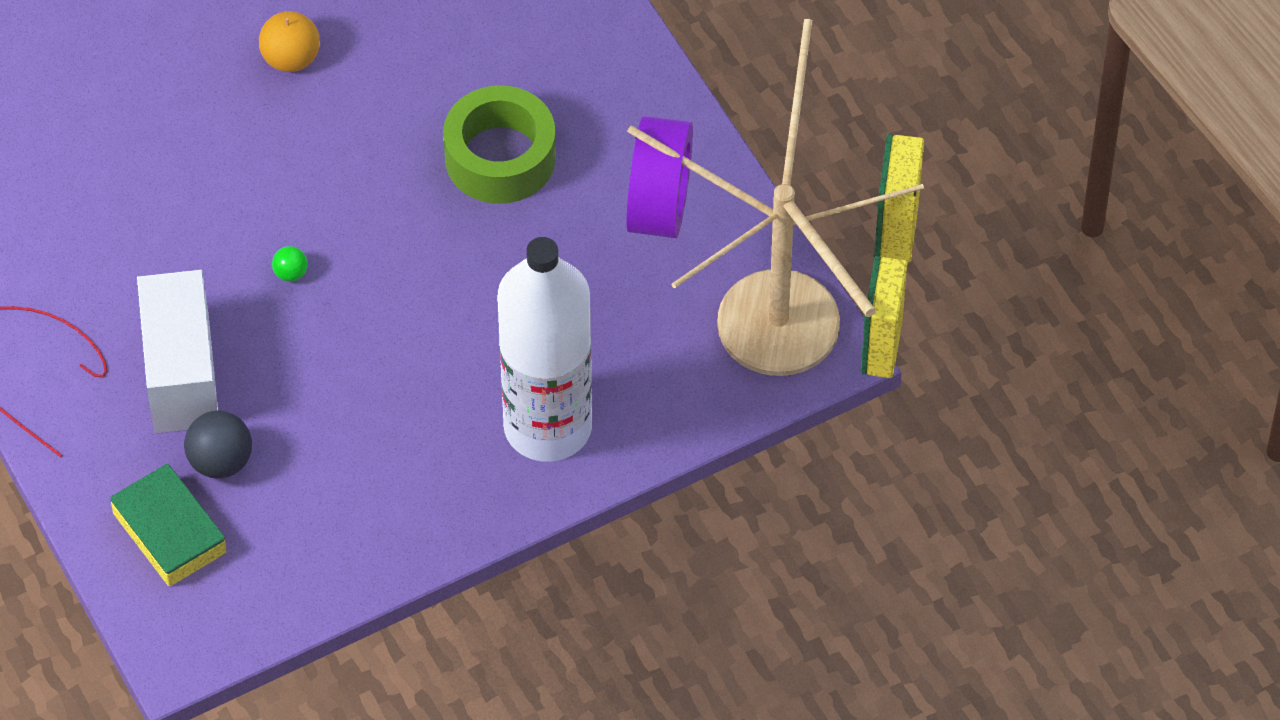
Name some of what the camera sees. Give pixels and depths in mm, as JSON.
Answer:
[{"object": "sponge", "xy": [901, 206], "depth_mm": 4646}, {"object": "ball", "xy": [218, 444], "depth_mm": 4646}]

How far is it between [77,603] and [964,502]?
1.047m

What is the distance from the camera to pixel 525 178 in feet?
15.898

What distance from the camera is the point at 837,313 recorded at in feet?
15.700

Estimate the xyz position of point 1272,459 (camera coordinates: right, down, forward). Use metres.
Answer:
(0.750, 0.118, 5.655)

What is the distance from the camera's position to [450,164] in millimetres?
4864

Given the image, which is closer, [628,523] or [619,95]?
[619,95]

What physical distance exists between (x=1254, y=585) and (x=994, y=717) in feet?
1.167

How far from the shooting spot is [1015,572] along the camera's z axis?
18.290ft

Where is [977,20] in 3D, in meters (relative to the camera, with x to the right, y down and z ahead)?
(0.425, -0.427, 6.002)

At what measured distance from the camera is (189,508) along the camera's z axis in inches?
182.83

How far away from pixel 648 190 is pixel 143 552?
60.5 centimetres

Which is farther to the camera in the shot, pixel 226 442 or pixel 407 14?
pixel 407 14

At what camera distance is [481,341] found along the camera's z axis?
4.783 metres

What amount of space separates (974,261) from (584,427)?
1.222 m

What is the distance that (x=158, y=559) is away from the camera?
4613mm

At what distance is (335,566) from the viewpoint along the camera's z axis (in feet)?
15.237

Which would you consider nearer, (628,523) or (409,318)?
(409,318)
